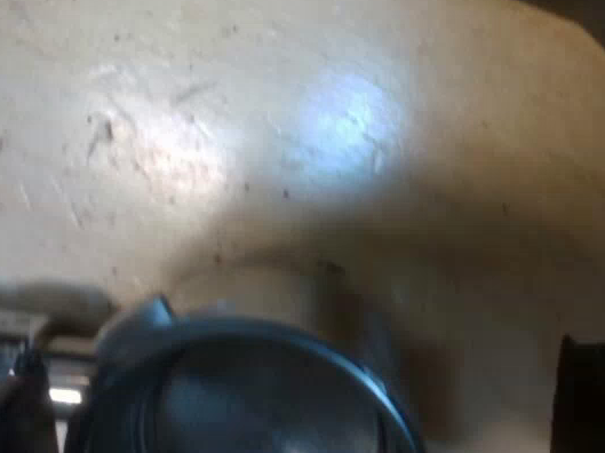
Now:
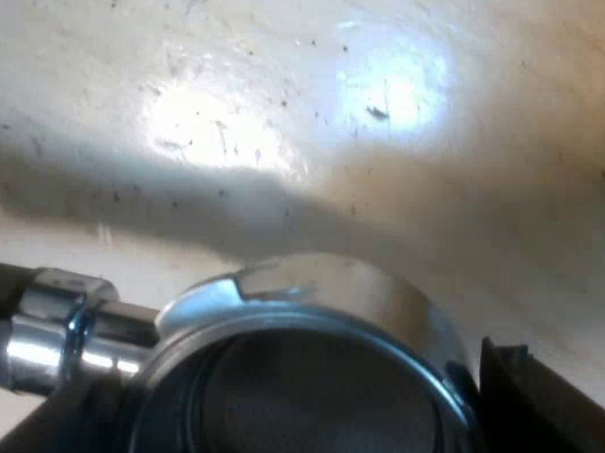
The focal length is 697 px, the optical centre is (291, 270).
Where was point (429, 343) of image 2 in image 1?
on the gripper
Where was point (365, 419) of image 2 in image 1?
moved
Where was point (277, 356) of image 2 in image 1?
moved
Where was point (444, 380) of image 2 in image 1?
on the gripper
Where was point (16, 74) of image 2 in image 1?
out of view
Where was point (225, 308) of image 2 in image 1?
moved
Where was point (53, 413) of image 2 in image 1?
on the gripper
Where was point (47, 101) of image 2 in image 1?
out of view
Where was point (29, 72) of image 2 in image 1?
out of view
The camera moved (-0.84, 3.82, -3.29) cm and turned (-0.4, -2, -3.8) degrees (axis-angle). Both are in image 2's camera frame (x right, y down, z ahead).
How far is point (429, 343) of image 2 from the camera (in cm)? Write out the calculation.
Same point in image 1: it moves with the camera, so can't triangulate
Estimated depth ≈ 10.6 cm
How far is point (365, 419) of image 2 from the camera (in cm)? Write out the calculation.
Same point in image 1: it moved, so can't triangulate
Estimated depth ≈ 12.6 cm
